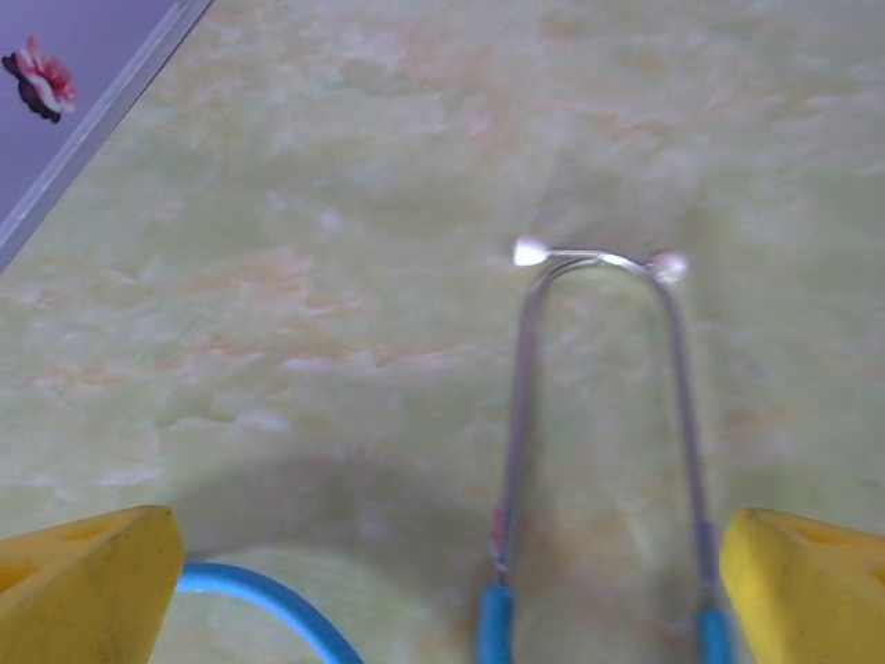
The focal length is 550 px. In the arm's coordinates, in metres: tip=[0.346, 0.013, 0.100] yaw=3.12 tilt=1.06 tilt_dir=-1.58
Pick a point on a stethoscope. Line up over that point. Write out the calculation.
Stethoscope: pixel (201, 577)
Going straight down, the gripper lands at: (456, 572)
Error right in the image ≈ -0.077 m
Error up in the image ≈ -0.004 m
Image right, in the arm's axes = (cos(yaw), sin(yaw)) = (cos(3.12), sin(3.12)) = (-1.000, 0.022)
Image up, in the arm's axes = (-sin(yaw), cos(yaw)) = (-0.022, -1.000)
Move = error right × image right + error up × image up = -0.077 × (-1.000, 0.022) + (-0.004) × (-0.022, -1.000) = (0.077, 0.002) m
Goal = tip + move = (0.346, 0.013) + (0.077, 0.002) = (0.423, 0.015) m
Distance to move = √(0.077² + 0.002²) = 0.077 m
Lined up already (within 0.02 m)? 0.077 ≥ 0.02, so no
